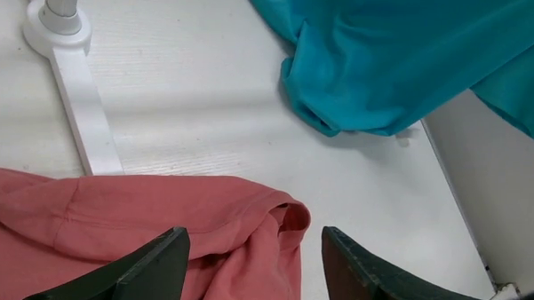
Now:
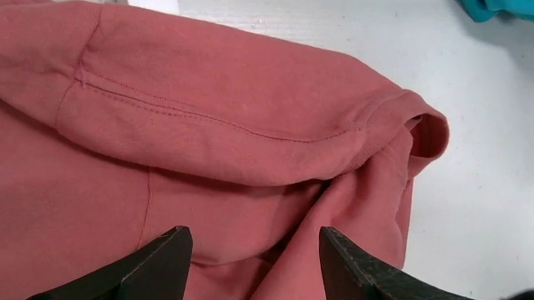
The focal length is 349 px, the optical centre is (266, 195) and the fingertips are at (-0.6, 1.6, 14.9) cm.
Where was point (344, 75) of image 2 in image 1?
[230, 188]
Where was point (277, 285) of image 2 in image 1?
out of view
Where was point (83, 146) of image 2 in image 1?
[70, 254]
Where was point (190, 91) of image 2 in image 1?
[131, 214]
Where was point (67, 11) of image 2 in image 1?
[60, 184]
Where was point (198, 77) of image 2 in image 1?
[135, 206]
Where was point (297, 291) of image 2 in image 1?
out of view
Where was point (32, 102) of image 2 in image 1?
[41, 234]
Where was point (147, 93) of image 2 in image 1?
[105, 219]
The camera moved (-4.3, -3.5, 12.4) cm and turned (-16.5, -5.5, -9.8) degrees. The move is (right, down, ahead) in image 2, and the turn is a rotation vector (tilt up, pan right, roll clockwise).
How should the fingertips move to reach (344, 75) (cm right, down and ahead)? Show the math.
Same point in image 1: (230, 188)
Lens distortion: small
With the camera's turn undone = (230, 188) rotated by (16.5, 5.5, 9.8) degrees = (273, 81)
Parallax in x = 273 − 344 = -71 px
Pixels from centre = 273 − 266 = 7 px
Depth = (focal length × move right − pixels from centre × move ahead) ÷ parallax = (349 × (-4.3) − 7 × 12.4) ÷ (-71) = (-1500.7 − 86.8) ÷ (-71) = -1587.5 ÷ (-71) = 22.4 cm
Right of the camera = (x − centre x) × depth ÷ focal length = (344 − 266) × 22.4 ÷ 349 = 5.0 cm
Down from the camera = (y − centre y) × depth ÷ focal length = (75 − 195) × 22.4 ÷ 349 = -7.7 cm
From the fingertips = (right, down, depth) − fingertips = (5.0, -7.7, 22.4) − (-0.6, 1.6, 14.9) = (5.6, -9.3, 7.5) cm
Between the fingers? no
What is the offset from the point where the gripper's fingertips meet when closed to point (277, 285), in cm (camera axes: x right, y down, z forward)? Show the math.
Same point in image 1: out of view, so can't triangulate
Depth ≈ 18.3 cm
Right of the camera = (x − centre x) × depth ÷ focal length = (277 − 266) × 18.3 ÷ 349 = 0.6 cm
Down from the camera = (y − centre y) × depth ÷ focal length = (285 − 195) × 18.3 ÷ 349 = 4.7 cm
From the fingertips = (right, down, depth) − fingertips = (0.6, 4.7, 18.3) − (-0.6, 1.6, 14.9) = (1.2, 3.1, 3.4) cm
Between the fingers? no
